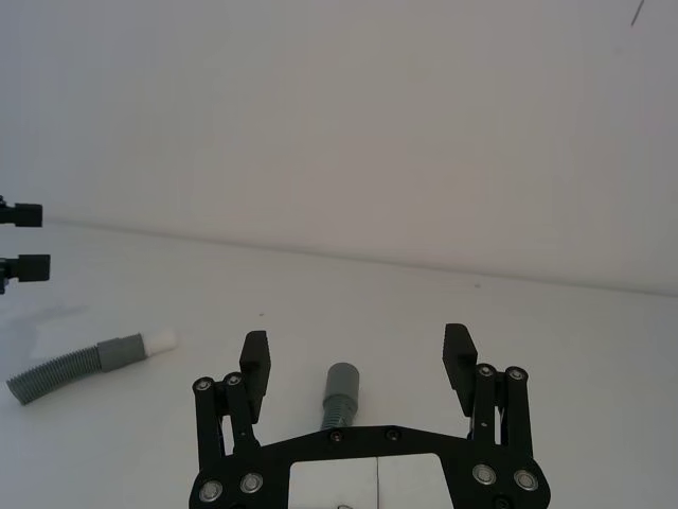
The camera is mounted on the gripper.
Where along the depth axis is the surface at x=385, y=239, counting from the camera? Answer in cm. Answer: 59.1 cm
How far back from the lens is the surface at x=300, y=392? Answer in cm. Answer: 35.3 cm
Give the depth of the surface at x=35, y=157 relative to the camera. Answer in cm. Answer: 62.2 cm
